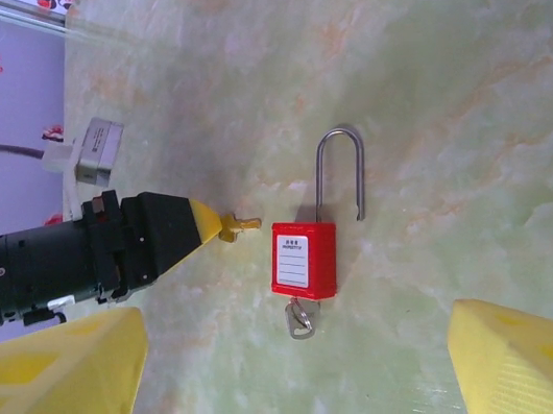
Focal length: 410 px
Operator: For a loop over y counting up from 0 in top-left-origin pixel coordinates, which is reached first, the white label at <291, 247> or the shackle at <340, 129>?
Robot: The shackle
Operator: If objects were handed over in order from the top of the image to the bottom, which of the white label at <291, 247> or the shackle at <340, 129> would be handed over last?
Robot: The white label
